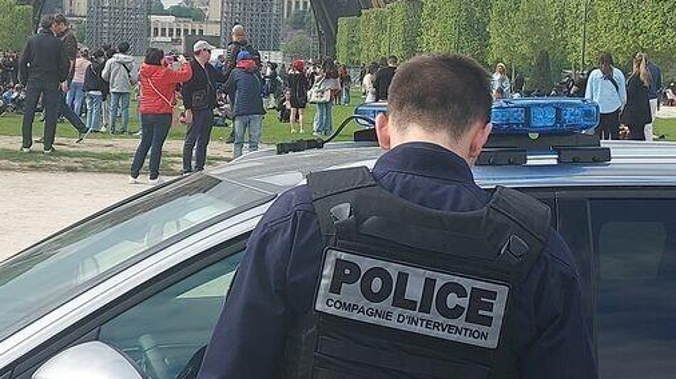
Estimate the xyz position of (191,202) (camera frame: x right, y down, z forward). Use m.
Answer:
(-0.33, 0.03, 3.01)

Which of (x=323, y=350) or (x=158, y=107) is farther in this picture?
(x=158, y=107)

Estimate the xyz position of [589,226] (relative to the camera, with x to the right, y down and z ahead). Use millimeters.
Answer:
(497, 72, 2698)

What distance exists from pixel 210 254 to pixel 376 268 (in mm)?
552

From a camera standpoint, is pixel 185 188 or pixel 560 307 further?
pixel 185 188

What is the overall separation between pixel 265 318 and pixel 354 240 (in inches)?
7.5

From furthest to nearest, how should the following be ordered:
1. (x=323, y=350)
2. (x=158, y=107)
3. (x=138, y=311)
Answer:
(x=158, y=107) > (x=138, y=311) > (x=323, y=350)

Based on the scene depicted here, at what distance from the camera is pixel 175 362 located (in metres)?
2.60

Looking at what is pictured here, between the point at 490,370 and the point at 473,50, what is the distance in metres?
72.8

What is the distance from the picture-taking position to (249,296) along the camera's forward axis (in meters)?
2.12

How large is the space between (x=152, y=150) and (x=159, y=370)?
12.5 metres

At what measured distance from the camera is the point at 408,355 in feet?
6.81

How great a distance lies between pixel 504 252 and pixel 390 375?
258 millimetres

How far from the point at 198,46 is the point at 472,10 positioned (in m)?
58.8

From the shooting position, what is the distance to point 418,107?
225cm

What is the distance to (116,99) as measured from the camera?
2347cm

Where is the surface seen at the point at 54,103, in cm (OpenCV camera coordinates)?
(-391, -119, 1823)

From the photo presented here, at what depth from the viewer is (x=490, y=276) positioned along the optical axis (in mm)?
2076

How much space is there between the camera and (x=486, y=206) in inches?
84.4

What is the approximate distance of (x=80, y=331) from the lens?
2462 mm

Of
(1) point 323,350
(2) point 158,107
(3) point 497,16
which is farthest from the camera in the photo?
(3) point 497,16

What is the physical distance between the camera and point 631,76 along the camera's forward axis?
60.8 feet

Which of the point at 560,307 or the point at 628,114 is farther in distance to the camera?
the point at 628,114
